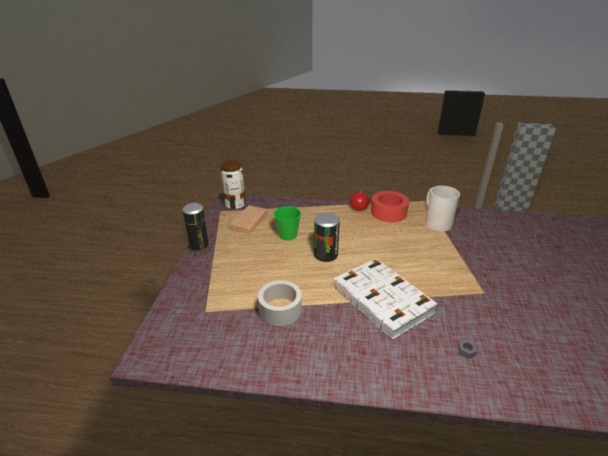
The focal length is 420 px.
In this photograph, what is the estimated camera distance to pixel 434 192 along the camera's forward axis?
125.3 centimetres

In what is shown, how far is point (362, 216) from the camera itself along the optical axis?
1312 millimetres

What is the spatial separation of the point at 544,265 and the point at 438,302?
1.128 feet

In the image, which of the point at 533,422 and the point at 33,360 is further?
the point at 33,360

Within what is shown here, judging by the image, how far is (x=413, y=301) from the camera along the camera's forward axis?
0.959m

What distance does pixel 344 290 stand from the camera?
1001mm

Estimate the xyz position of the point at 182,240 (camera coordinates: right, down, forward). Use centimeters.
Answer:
(-75.8, 7.8, 262.1)

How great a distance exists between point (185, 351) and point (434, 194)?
0.786 m

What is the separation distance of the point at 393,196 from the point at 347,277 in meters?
0.421

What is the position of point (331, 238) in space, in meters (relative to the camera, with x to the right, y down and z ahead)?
(0.071, 0.026, 1.078)

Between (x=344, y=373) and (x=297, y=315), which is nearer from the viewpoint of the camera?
(x=344, y=373)

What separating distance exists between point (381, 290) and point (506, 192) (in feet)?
6.715

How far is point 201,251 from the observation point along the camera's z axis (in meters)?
1.161

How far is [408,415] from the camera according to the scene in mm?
777

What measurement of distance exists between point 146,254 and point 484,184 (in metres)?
2.150

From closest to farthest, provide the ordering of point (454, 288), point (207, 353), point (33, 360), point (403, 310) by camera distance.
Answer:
point (207, 353)
point (403, 310)
point (454, 288)
point (33, 360)

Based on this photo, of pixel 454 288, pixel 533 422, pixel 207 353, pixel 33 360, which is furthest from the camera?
pixel 33 360

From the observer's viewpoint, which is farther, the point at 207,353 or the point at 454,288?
the point at 454,288

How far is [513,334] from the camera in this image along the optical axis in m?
0.915

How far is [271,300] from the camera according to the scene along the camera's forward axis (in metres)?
1.002

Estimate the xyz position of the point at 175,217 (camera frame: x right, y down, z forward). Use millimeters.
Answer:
(-868, -70, 2842)

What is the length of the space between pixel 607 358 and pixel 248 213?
3.145ft

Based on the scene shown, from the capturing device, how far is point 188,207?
110.9cm
